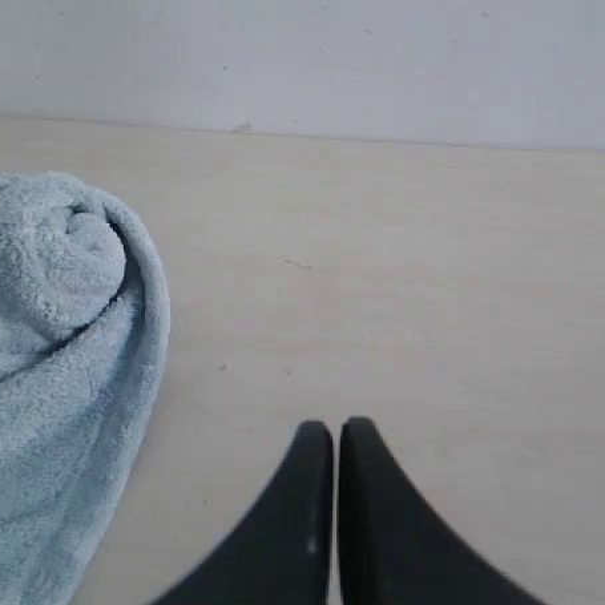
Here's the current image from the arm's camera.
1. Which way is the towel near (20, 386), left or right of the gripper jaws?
left
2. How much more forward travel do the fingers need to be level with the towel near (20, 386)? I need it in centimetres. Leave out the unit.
18.9
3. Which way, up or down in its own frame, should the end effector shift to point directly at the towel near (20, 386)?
down
